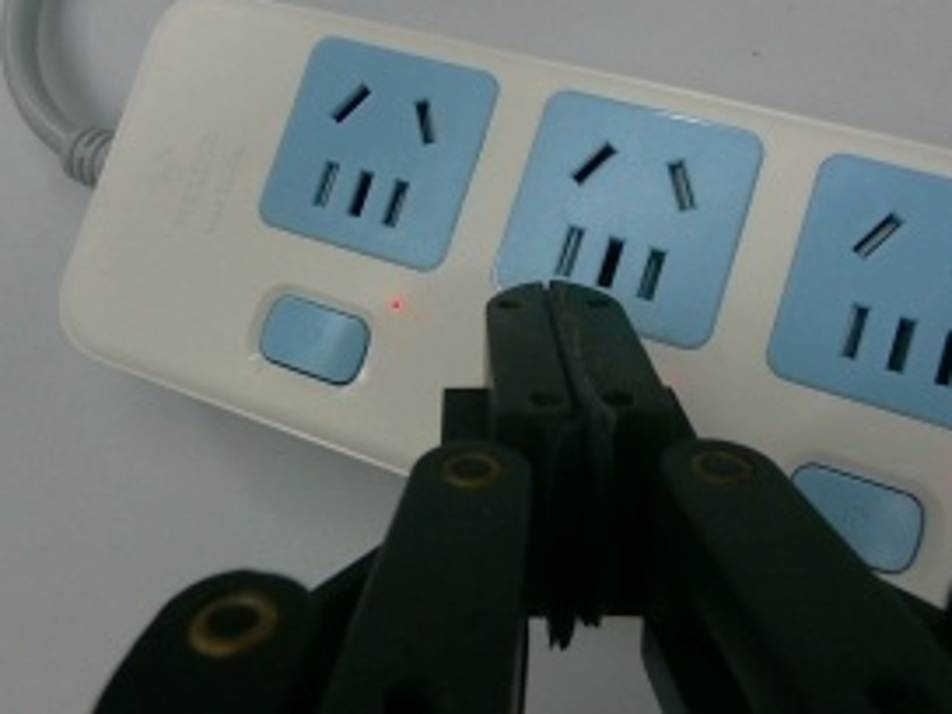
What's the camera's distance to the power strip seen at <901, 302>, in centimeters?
The camera is 10.6 cm from the power strip seen at <901, 302>.

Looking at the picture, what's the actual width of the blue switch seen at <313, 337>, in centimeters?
It measures about 1.1 cm.

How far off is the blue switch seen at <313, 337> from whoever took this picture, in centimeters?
Estimated at 12.3 cm.

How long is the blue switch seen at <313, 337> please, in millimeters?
I make the blue switch seen at <313, 337> about 17 mm.

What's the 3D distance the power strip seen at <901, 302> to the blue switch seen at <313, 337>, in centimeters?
Just about 8.8 cm.

